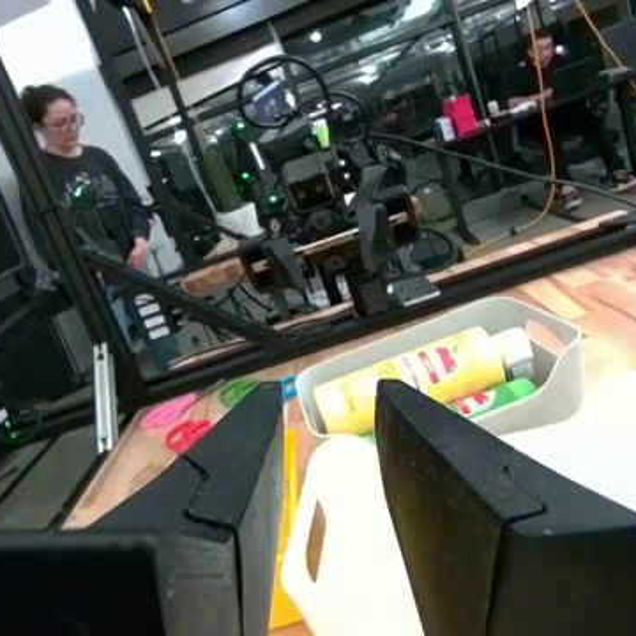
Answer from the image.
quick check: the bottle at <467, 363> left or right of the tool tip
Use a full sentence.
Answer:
To center on the bottle at <467, 363>, the arm must translate right.
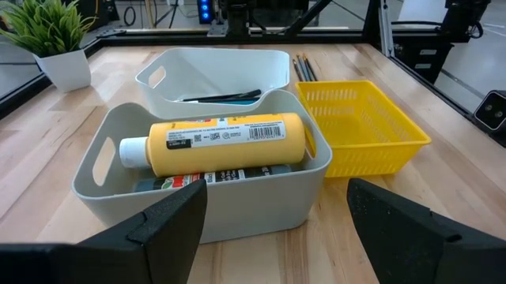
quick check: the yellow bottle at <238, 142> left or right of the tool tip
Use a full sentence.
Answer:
To center on the yellow bottle, the arm must translate left.
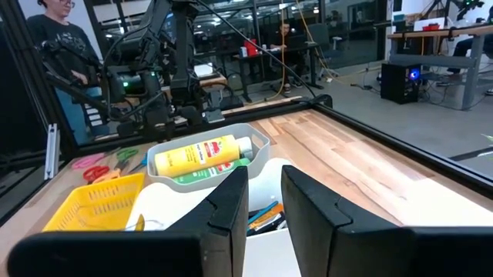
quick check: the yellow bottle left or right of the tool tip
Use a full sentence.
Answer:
To center on the yellow bottle, the arm must translate left.
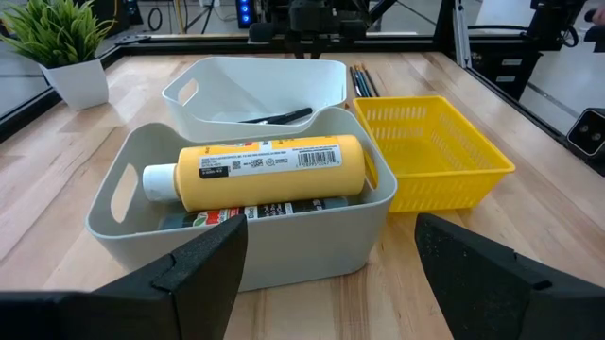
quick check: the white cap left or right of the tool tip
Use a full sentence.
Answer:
To center on the white cap, the arm must translate left.
